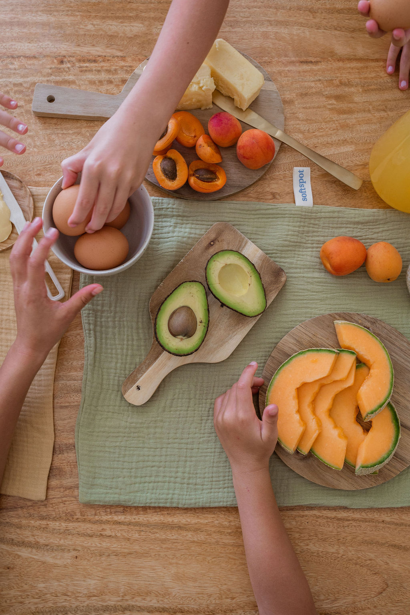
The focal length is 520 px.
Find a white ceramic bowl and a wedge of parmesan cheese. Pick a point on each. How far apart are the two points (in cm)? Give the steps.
White ceramic bowl: at (129, 229), depth ≈ 59.6 cm
Wedge of parmesan cheese: at (234, 74), depth ≈ 63.6 cm
Difference in the image plane ≈ 23.2 cm
Depth difference = 63.6 − 59.6 = 4.0 cm
Total distance = √(difference in the image plane² + depth difference²) = √(23.2² + 4.0²) = 23.5 cm
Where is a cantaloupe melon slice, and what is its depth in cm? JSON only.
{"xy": [329, 429], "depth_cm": 59.2}
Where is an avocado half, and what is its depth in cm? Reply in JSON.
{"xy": [183, 319], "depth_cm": 57.9}
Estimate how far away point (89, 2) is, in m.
0.678
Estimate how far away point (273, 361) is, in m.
0.624
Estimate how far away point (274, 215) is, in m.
0.657
